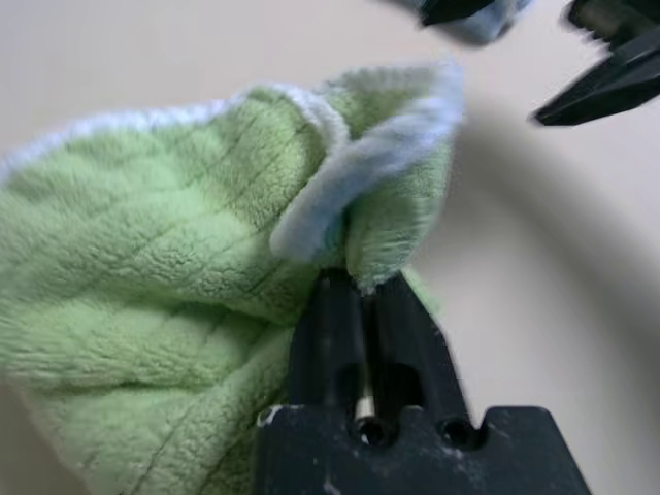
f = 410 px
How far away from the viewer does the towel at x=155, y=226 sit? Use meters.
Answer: Estimated at 0.122 meters.
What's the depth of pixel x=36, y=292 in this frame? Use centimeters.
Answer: 11.6 centimeters from the camera.
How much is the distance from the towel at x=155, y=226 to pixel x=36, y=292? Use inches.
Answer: I get 1.5 inches.
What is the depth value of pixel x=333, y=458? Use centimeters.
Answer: Pixel x=333, y=458 sits about 5.9 centimeters away.
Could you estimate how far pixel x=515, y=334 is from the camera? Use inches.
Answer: 7.4 inches or so.
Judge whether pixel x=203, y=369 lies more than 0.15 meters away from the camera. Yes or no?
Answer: no
